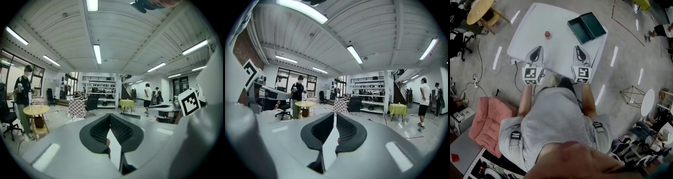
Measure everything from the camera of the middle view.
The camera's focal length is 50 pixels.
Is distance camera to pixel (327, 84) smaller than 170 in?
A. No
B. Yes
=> A
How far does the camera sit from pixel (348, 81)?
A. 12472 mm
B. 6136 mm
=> B
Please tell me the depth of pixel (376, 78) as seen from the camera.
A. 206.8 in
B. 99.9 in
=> B
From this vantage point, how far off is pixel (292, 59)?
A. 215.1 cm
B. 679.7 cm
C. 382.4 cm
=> A
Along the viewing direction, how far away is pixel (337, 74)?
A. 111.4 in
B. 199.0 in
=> B
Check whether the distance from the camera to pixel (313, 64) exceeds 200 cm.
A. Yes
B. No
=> A
